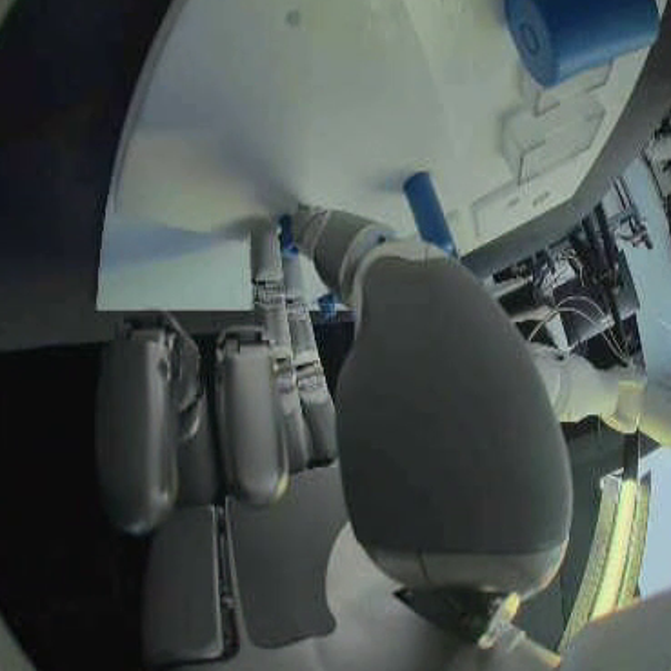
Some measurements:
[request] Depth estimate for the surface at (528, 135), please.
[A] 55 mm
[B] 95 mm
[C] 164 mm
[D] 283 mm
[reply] [B]
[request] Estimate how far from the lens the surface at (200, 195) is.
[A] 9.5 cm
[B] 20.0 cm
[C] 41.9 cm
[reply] [A]
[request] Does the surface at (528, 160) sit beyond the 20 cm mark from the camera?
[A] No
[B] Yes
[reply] [A]
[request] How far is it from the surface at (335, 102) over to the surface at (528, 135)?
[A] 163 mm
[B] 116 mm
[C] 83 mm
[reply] [B]
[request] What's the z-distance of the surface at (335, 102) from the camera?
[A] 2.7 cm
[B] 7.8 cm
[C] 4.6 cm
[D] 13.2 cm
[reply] [B]
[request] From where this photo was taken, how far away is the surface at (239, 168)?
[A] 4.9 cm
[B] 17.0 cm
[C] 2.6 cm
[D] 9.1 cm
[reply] [D]
